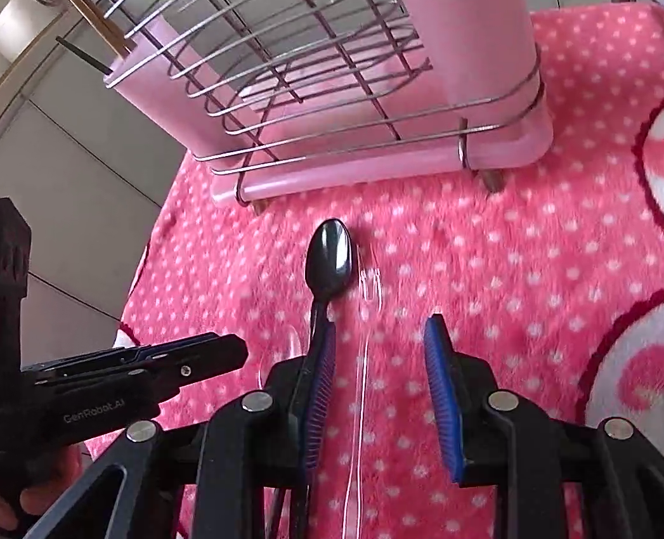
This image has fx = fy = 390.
How far back from the lens is the surface at 299,181 (mm)?
262 mm.

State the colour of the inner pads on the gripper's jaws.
The inner pads on the gripper's jaws are blue.

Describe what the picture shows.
A black gripper reaches over a pink cloth with white dots, where a black spoon and clear plastic utensils lie in front of a pink dish rack with metal wires.

How far off is the dotted pink cloth at pixel 536,285 from whoever took this picture (mm)?
180 mm.

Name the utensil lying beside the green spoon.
The spoon is black, not green; a clear fork is beside it.

